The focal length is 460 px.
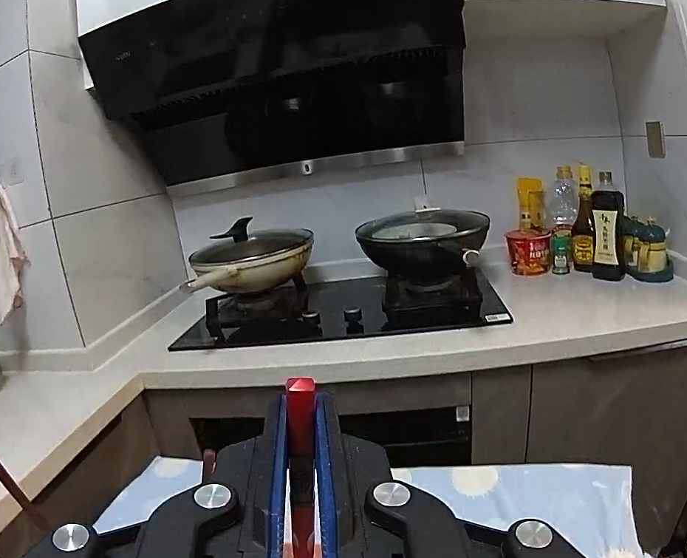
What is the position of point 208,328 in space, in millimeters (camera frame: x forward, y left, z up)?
(1060, 321, -118)

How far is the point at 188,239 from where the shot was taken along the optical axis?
142.0 cm

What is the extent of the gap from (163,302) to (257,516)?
4.219 feet

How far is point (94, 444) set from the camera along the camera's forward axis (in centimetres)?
70.5

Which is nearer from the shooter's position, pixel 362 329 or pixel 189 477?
pixel 189 477

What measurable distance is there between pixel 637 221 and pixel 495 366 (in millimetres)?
632

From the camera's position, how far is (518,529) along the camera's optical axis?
6.6 centimetres

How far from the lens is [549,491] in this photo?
48.7 cm

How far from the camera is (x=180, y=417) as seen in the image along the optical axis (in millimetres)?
912

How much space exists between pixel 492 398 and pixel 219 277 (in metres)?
0.641

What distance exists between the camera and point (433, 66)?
100.7cm

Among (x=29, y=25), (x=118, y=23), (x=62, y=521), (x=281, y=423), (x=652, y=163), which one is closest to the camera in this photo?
(x=281, y=423)

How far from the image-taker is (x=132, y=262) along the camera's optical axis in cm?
113.7

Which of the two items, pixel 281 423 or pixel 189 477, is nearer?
pixel 281 423

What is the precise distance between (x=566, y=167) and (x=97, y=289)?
49.92 inches

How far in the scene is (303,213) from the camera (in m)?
1.354

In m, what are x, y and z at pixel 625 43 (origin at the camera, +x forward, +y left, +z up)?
(1.001, -0.821, 0.672)

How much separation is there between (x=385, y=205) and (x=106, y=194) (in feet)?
2.537

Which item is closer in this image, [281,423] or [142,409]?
[281,423]

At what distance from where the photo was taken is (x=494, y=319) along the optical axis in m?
0.886

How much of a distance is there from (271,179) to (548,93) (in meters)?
0.877

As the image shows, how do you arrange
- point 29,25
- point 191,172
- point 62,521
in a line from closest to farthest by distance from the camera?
point 62,521, point 29,25, point 191,172

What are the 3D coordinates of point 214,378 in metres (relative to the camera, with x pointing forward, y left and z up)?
(0.864, 0.252, -0.196)
